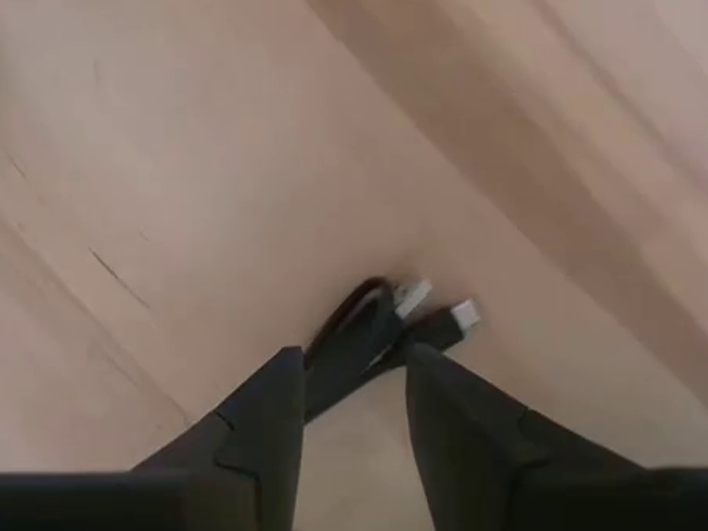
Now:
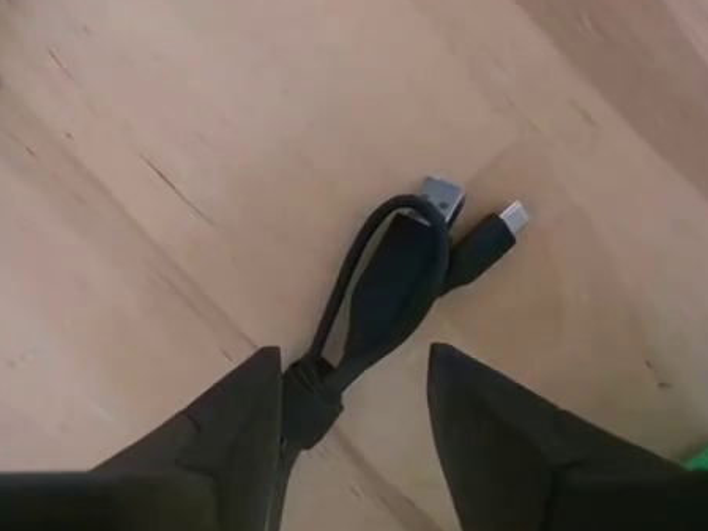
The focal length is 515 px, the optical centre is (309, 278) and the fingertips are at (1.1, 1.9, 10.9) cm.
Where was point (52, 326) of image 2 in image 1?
[2, 401]
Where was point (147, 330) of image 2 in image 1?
[93, 408]
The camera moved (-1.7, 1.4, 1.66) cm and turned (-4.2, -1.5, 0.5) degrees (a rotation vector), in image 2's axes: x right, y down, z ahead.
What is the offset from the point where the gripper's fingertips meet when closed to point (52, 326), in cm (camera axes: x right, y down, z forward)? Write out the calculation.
Same point in image 1: (2, 401)
Lens distortion: small
With the camera's turn undone = (2, 401) rotated by (4.2, 1.5, -0.5) degrees = (25, 363)
Disparity in y = 363 - 326 = 37 px
Pixels from centre = 363 - 278 = 85 px
Depth = (focal length * move down - pixels from centre * move ahead) / disparity = (515 * 1.4 - 85 * 1.66) / 37 = (721 - 141.1) / 37 = 579.9 / 37 = 15.7 cm
Right of the camera = (x - centre x) * depth / focal length = (52 - 309) * 15.7 / 515 = -7.8 cm
Down from the camera = (y - centre y) * depth / focal length = (326 - 278) * 15.7 / 515 = 1.5 cm
Offset = (right, down, depth) - fingertips = (-7.8, 1.5, 15.7) - (1.1, 1.9, 10.9) = (-8.9, -0.4, 4.8) cm
Would closing now pinch that exact spot? no
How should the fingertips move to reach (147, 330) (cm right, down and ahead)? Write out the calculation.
Same point in image 1: (93, 408)
Lens distortion: small
With the camera's turn undone = (93, 408) rotated by (4.2, 1.5, -0.5) degrees = (113, 369)
Disparity in y = 369 - 330 = 39 px
Pixels from centre = 369 - 278 = 91 px
Depth = (focal length * move down - pixels from centre * move ahead) / disparity = (515 * 1.4 - 91 * 1.66) / 39 = (721 - 151.06) / 39 = 569.94 / 39 = 14.6 cm
Right of the camera = (x - centre x) * depth / focal length = (147 - 309) * 14.6 / 515 = -4.6 cm
Down from the camera = (y - centre y) * depth / focal length = (330 - 278) * 14.6 / 515 = 1.5 cm
Offset = (right, down, depth) - fingertips = (-4.6, 1.5, 14.6) - (1.1, 1.9, 10.9) = (-5.7, -0.4, 3.7) cm
Would closing now pinch that exact spot? no
